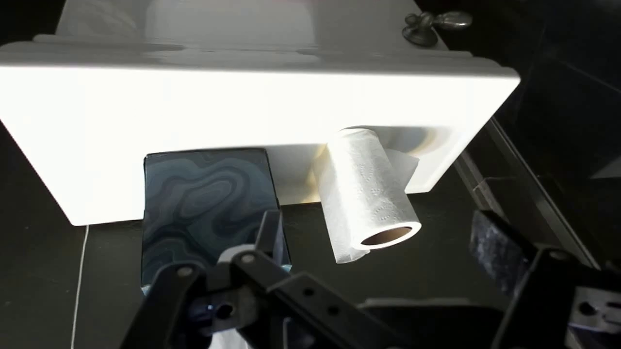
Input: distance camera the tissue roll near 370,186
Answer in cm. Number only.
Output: 32.5
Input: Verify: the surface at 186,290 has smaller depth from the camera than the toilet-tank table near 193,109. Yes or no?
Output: Yes.
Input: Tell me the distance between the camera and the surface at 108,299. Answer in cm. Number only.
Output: 37.8
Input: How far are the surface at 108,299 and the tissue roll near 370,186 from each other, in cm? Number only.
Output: 30.1
